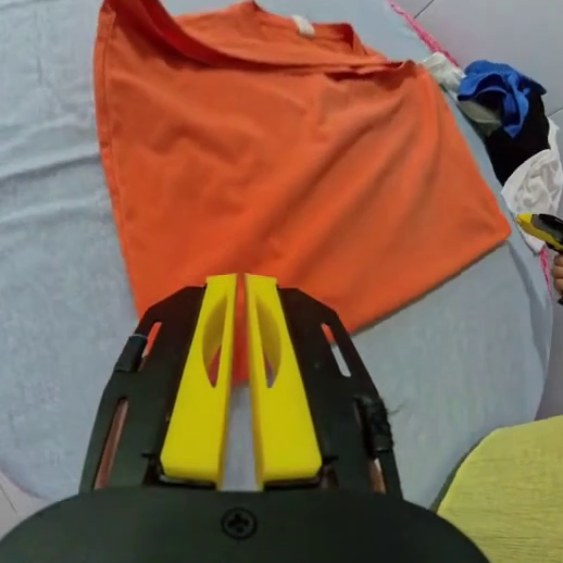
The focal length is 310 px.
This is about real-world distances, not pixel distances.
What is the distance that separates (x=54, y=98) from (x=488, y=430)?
823 mm

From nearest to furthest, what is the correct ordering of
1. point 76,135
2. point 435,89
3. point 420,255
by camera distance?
1. point 76,135
2. point 420,255
3. point 435,89

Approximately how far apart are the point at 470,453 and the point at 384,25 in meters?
1.083

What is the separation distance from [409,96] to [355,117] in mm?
249

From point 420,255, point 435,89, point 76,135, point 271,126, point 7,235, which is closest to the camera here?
point 7,235

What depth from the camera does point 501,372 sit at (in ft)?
1.710

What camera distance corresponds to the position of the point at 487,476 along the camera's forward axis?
0.406m

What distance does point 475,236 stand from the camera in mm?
560

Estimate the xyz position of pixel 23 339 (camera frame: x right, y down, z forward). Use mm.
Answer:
(-206, 47, 188)

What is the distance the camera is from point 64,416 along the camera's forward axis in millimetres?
191

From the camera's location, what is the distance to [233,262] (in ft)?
0.908

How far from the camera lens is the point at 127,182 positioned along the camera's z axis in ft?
0.823

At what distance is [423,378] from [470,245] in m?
0.297

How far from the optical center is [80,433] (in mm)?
194

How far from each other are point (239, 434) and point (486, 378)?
478mm

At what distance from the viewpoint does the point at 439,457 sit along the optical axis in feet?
1.263

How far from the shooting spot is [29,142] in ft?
0.713

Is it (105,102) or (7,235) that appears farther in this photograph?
(105,102)

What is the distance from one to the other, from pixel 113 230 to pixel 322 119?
31.8 cm

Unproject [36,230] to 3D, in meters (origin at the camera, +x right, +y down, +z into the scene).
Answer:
(-0.211, -0.046, 0.210)

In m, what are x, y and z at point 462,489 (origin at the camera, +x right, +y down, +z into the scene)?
(0.308, 0.332, 0.388)

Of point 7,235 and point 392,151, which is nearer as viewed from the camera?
point 7,235

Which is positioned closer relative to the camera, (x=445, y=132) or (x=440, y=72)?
(x=445, y=132)
